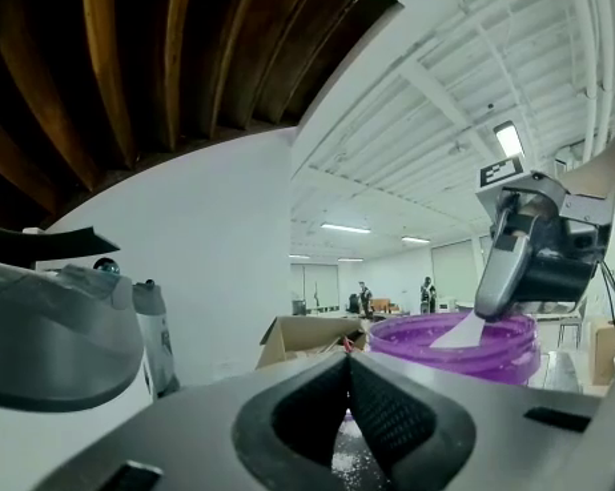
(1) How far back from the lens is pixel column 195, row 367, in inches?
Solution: Approximately 45.3 in.
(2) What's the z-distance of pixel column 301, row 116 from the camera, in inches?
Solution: Approximately 65.3 in.
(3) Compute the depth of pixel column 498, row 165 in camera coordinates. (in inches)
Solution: Approximately 6.2 in.
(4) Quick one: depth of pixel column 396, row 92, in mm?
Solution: Approximately 1362 mm.
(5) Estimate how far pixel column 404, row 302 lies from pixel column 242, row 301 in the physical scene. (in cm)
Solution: Approximately 458.9 cm.
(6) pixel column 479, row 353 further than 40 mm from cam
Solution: Yes.
